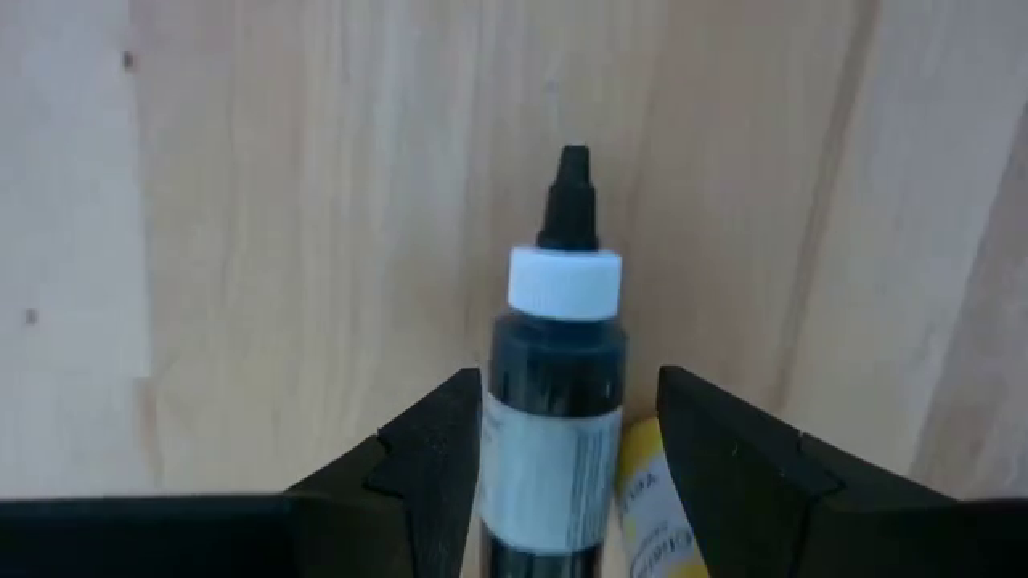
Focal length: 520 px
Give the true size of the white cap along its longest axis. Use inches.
1.0
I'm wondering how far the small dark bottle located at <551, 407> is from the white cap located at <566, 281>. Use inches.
1.2
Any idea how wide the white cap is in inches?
0.6
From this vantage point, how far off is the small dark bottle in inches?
4.8
